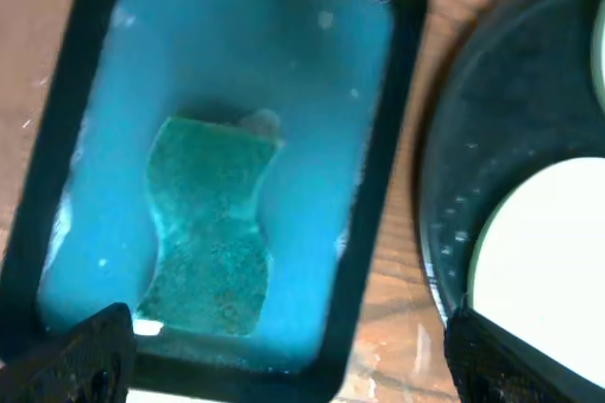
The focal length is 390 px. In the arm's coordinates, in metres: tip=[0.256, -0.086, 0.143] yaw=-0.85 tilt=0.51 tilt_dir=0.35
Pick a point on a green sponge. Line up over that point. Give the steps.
Green sponge: at (209, 158)
Spot straight below the gripper: (243, 249)
Gap right in the picture ≈ -0.020 m
Gap up in the picture ≈ 0.054 m
Picture right, in the arm's axes = (cos(yaw), sin(yaw)) = (cos(-0.85), sin(-0.85)) = (0.660, -0.751)
Picture up, in the arm's axes = (-sin(yaw), cos(yaw)) = (0.751, 0.660)
Move = gap right × picture right + gap up × picture up = -0.020 × (0.660, -0.751) + 0.054 × (0.751, 0.660) = (0.027, 0.051) m
Target = tip + move = (0.256, -0.086) + (0.027, 0.051) = (0.283, -0.035) m
Distance to move = √(0.027² + 0.051²) = 0.058 m
Already lined up (within 0.02 m)? 0.058 ≥ 0.02, so no
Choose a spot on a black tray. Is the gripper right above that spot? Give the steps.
Black tray: at (164, 375)
Spot straight below the gripper: (243, 249)
Gap right in the picture ≈ -0.046 m
Gap up in the picture ≈ -0.077 m
Picture right, in the arm's axes = (cos(yaw), sin(yaw)) = (cos(-0.85), sin(-0.85)) = (0.660, -0.751)
Picture up, in the arm's axes = (-sin(yaw), cos(yaw)) = (0.751, 0.660)
Move = gap right × picture right + gap up × picture up = -0.046 × (0.660, -0.751) + (-0.077) × (0.751, 0.660) = (-0.088, -0.016) m
Target = tip + move = (0.256, -0.086) + (-0.088, -0.016) = (0.168, -0.102) m
Distance to move = √((-0.088)² + (-0.016)²) = 0.089 m
Lined up (within 0.02 m)? 0.089 ≥ 0.02, so no
